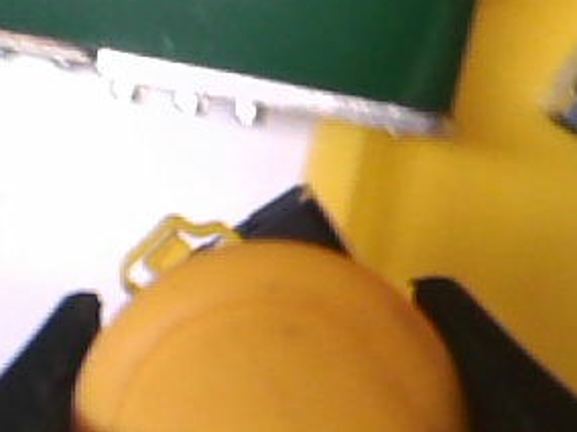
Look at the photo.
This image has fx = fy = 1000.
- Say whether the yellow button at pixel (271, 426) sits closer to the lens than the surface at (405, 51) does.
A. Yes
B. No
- A. Yes
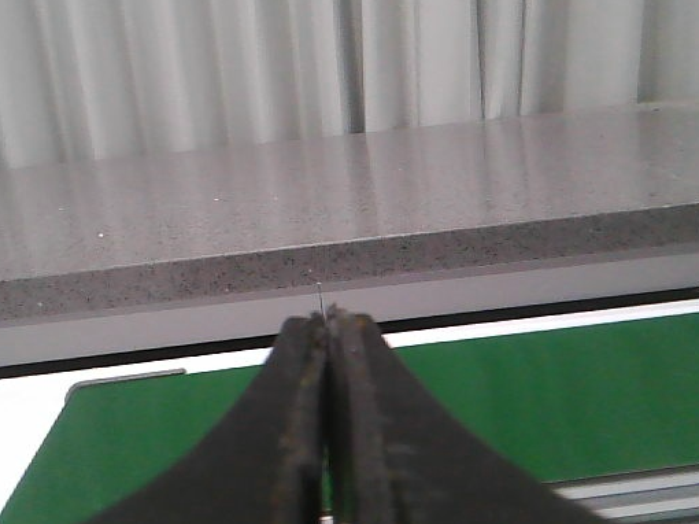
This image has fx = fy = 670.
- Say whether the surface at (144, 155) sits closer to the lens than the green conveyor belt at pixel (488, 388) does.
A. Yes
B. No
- B. No
